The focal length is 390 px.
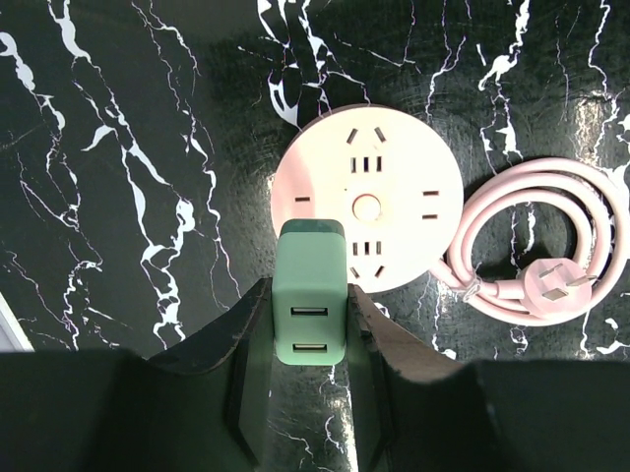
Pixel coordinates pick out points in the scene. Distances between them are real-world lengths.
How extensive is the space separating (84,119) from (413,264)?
7.90 inches

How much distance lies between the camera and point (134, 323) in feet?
0.859

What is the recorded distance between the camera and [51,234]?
23.9cm

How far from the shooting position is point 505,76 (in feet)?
0.661

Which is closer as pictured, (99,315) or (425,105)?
(425,105)

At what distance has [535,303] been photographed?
220 millimetres

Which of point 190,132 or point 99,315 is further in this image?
point 99,315

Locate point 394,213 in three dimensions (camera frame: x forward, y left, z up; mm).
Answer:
(199, -40, 13)

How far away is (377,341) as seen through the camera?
0.085 metres

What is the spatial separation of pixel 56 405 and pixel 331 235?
0.118 metres

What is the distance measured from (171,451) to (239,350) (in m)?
0.035

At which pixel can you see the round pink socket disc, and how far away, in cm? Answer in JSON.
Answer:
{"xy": [394, 187], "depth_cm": 19.4}

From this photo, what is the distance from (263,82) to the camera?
0.204 meters

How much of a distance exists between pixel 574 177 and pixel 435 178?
0.300ft

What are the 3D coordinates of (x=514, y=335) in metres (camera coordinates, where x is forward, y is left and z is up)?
(0.261, -0.136, -0.066)

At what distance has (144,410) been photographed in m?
0.036

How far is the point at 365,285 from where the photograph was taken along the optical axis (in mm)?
217

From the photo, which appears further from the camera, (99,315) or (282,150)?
(99,315)

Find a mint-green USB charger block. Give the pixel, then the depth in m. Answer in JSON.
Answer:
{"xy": [311, 256], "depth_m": 0.137}

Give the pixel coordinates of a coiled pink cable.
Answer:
(532,256)
